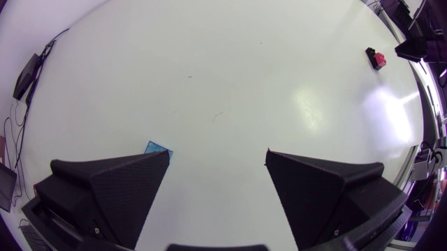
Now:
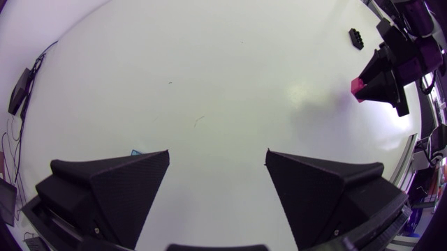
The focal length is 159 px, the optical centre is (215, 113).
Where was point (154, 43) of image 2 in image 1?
[171, 38]
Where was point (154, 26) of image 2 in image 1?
[171, 21]
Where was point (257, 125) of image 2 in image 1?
[270, 125]
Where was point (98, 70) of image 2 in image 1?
[112, 60]
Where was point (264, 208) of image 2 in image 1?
[272, 206]
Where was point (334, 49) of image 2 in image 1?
[345, 57]
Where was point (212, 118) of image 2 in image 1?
[228, 116]
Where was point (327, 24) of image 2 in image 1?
[339, 32]
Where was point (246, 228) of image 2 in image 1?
[254, 224]
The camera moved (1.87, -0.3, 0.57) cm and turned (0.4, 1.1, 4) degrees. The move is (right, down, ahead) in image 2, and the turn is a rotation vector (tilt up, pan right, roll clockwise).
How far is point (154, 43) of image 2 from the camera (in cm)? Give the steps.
In image 1: (171, 38)
Lens distortion: too large to triangulate
Depth ≈ 27.2 cm
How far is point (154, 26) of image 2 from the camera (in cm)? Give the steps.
In image 1: (171, 21)
Lens distortion: too large to triangulate
Depth ≈ 28.9 cm
